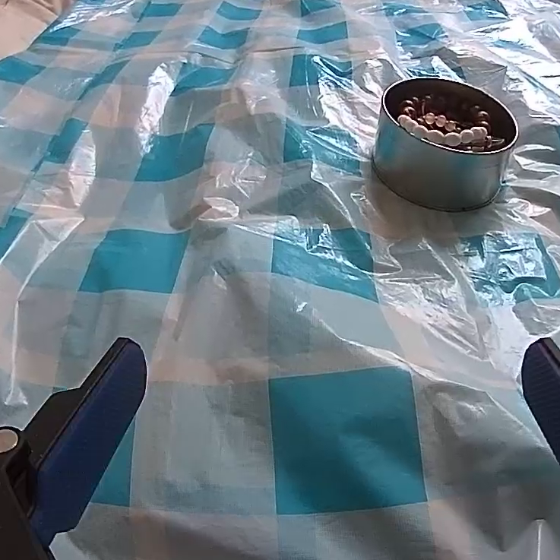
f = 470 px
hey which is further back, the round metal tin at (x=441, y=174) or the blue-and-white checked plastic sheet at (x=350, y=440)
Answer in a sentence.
Of the round metal tin at (x=441, y=174) and the blue-and-white checked plastic sheet at (x=350, y=440), the one farther from the camera is the round metal tin.

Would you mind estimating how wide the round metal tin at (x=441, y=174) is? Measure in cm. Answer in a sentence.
Measured across, the round metal tin at (x=441, y=174) comes to 8.9 cm.

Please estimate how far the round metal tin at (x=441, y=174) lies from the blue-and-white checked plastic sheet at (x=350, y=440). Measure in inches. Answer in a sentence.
The actual distance between the round metal tin at (x=441, y=174) and the blue-and-white checked plastic sheet at (x=350, y=440) is close to 7.2 in.

